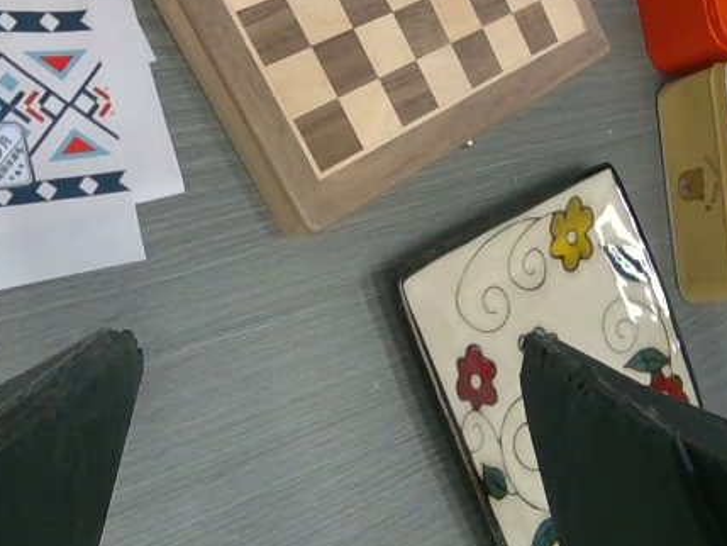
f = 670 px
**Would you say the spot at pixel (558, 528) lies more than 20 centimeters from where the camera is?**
nope

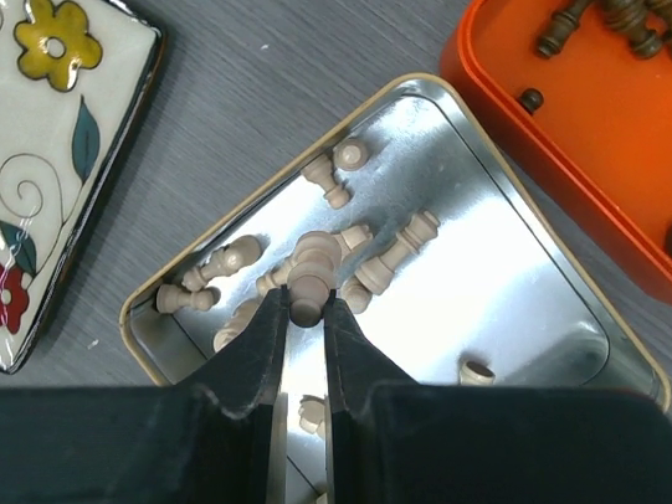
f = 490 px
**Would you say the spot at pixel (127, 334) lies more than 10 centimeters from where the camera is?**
yep

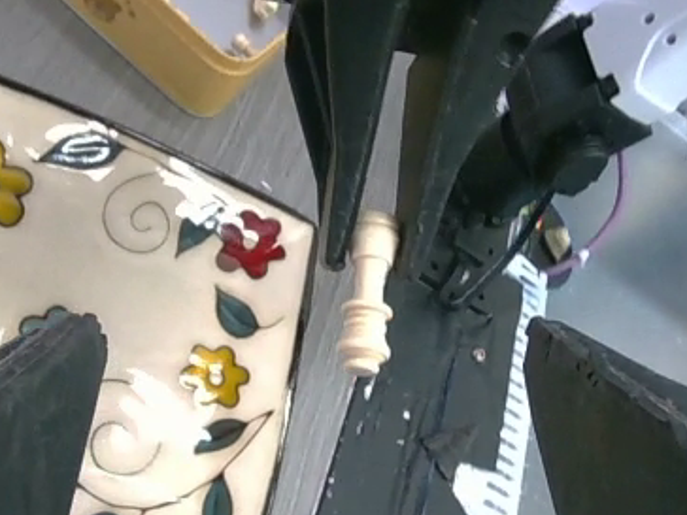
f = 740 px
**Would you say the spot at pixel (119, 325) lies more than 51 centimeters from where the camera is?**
nope

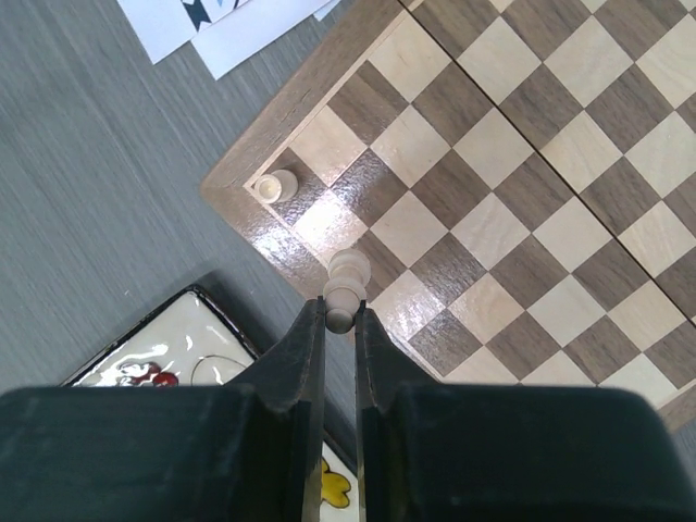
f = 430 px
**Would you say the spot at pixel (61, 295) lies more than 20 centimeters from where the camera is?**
yep

